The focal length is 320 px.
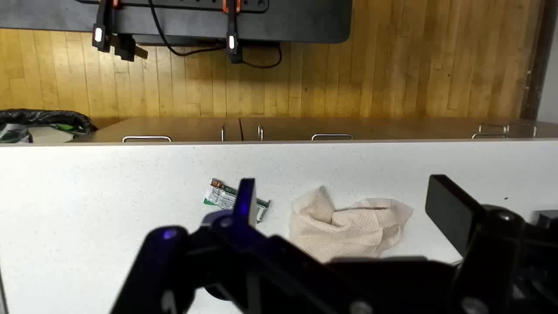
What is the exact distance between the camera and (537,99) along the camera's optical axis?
158.8cm

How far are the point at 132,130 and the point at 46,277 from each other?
0.361 metres

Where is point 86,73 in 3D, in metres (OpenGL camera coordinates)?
(-0.815, 0.336, -1.330)

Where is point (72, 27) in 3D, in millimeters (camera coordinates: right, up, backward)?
(-380, 228, -576)

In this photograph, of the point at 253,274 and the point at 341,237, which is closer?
the point at 253,274

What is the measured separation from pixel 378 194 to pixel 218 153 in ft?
1.167

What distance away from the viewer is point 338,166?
669mm

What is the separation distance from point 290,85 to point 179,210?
37.93 inches

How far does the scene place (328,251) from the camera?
66.9 centimetres

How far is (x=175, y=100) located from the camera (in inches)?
55.42

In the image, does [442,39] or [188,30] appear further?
[442,39]

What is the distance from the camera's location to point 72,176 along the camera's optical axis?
1.961 ft

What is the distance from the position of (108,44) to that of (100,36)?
2.5 cm

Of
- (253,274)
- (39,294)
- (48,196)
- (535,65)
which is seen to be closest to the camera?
(253,274)

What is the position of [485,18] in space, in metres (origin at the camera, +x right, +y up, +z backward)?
(0.976, 0.645, -1.528)

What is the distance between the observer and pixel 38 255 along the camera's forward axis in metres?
0.621

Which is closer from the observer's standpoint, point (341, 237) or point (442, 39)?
point (341, 237)

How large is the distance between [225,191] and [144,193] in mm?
157

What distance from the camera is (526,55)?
1598mm

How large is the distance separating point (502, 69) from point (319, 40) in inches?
55.68

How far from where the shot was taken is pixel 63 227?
0.617 m

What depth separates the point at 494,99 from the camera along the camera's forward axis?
1.627m

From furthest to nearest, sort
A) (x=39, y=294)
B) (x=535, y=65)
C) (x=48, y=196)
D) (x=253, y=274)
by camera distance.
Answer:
1. (x=535, y=65)
2. (x=39, y=294)
3. (x=48, y=196)
4. (x=253, y=274)
